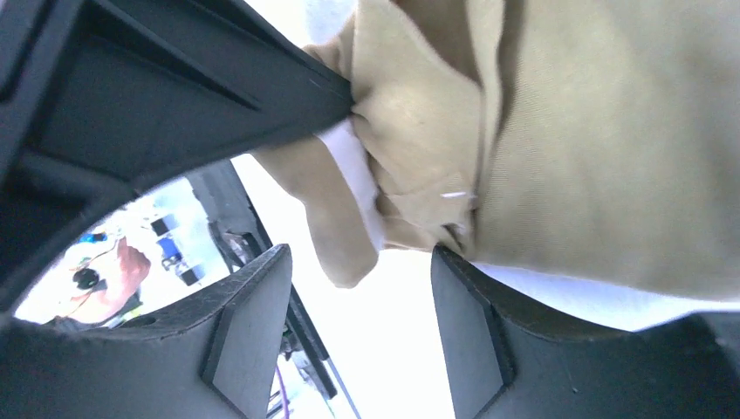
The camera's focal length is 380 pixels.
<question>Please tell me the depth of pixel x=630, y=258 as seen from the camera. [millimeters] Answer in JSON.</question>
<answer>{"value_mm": 95}</answer>
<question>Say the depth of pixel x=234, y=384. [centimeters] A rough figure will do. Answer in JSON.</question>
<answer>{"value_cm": 8}</answer>
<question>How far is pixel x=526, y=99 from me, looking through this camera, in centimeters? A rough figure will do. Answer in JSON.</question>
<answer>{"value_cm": 10}</answer>
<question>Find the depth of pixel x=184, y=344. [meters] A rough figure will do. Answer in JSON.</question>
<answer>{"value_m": 0.06}</answer>
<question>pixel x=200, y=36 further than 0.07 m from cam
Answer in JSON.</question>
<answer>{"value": true}</answer>
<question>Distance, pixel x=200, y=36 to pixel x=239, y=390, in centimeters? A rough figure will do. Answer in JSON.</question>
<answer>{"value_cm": 9}</answer>
